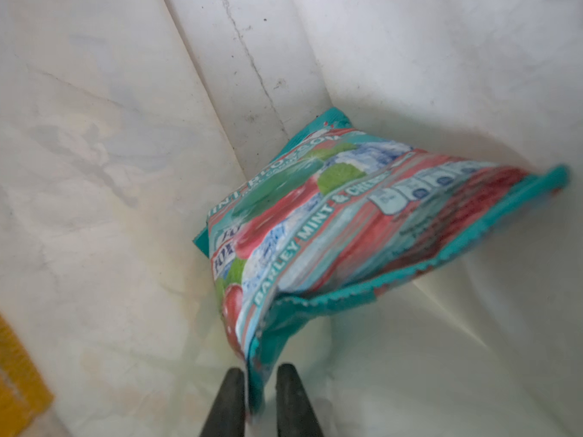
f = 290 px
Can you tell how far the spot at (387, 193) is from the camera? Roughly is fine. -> 4 in
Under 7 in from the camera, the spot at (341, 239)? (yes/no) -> Yes
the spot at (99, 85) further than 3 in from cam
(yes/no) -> Yes
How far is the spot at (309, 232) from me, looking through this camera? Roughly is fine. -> 4 in
